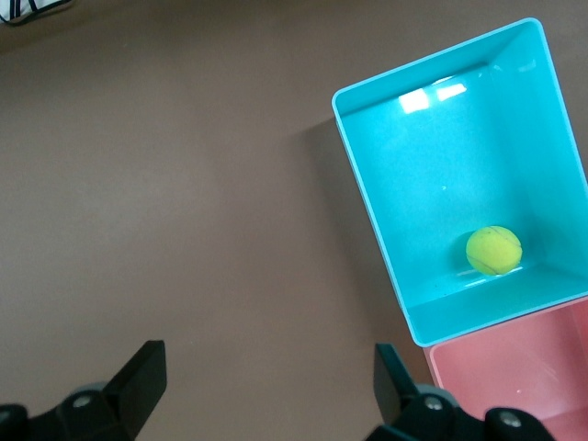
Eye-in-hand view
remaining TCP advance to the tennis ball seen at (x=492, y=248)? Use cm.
28.9 cm.

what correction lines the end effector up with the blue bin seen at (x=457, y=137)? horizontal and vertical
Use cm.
24.2 cm right and 13.9 cm up.

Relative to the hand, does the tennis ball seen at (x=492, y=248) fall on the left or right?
Right.

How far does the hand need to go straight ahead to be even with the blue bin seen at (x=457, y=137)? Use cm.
35.1 cm.

